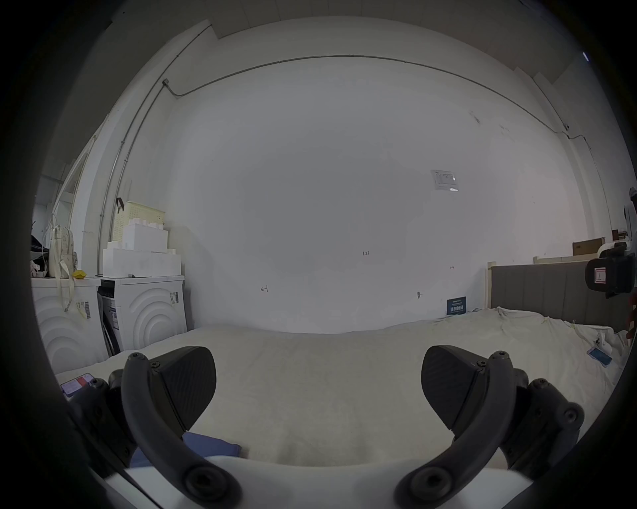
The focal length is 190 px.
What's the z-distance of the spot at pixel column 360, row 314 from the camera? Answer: 109.5 cm
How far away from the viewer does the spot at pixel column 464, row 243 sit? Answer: 107.8 cm
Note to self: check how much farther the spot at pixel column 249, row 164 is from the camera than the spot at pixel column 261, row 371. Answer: 65.8 cm
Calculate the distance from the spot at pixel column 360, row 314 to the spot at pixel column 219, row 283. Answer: 96.9 cm
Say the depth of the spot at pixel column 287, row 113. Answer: 124.9 cm
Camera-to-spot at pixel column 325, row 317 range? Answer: 111.0 cm
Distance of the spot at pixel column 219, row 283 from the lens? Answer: 118.7 cm
